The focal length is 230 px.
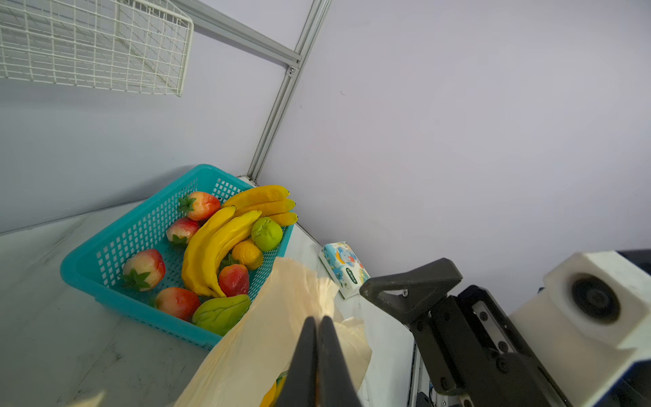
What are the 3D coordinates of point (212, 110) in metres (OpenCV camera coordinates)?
(-0.260, -0.204, 0.559)

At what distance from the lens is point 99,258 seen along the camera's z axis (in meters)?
0.33

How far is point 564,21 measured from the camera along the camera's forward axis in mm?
428

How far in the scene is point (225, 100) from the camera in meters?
0.57

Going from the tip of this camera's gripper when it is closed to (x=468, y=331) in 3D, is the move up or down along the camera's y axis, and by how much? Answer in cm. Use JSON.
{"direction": "down", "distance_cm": 4.1}

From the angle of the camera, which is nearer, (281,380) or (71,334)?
(281,380)

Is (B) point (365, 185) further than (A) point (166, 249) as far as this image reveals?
Yes

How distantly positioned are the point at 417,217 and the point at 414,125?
23.1cm

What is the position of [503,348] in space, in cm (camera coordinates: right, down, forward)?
(12.5, 9.4, 15.5)

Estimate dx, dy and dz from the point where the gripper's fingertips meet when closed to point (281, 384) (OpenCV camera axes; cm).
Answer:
(-3.2, 9.8, 10.4)

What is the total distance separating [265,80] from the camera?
63.2 cm

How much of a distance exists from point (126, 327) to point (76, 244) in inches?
6.82

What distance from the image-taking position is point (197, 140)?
578mm

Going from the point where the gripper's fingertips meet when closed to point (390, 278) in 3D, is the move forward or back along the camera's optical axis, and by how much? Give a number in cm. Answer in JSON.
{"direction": "forward", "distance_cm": 7.5}

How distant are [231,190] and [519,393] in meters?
0.58

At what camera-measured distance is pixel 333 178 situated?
0.72 meters

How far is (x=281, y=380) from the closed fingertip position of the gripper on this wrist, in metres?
0.11

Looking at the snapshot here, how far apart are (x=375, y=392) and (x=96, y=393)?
46.1cm

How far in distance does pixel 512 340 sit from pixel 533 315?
0.074 feet

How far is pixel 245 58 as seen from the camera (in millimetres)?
538

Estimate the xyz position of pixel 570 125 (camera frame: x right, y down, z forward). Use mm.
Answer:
(506, -141, 461)

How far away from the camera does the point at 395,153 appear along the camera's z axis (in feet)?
2.04

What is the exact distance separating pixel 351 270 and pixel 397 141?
0.35m

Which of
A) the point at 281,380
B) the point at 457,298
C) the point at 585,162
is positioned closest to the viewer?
the point at 281,380

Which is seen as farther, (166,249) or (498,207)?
(498,207)

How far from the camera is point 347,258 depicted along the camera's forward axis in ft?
2.14

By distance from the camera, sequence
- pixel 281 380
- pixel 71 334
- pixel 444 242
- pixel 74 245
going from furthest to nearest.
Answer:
1. pixel 444 242
2. pixel 74 245
3. pixel 71 334
4. pixel 281 380
